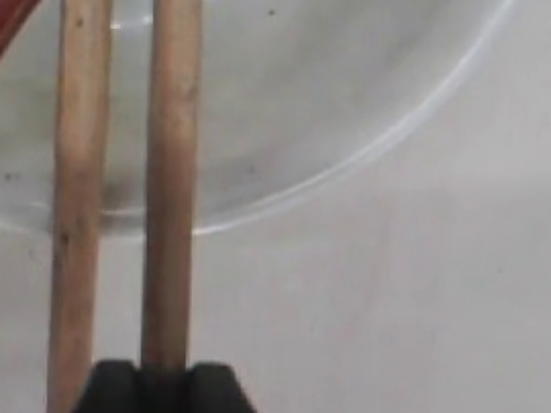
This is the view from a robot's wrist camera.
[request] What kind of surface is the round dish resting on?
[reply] It is resting on a plain, pale, off-white surface.
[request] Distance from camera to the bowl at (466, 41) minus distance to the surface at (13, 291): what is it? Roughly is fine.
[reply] about -5 centimeters
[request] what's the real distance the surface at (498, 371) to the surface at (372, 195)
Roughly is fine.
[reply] about 5 centimeters
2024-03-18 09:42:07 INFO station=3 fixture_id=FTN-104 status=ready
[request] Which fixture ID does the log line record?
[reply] FTN-104
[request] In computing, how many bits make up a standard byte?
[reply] Eight bits
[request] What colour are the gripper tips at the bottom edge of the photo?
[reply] Black
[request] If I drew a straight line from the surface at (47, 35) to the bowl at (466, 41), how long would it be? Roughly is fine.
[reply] about 7 centimeters
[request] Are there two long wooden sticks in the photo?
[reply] Yes, two
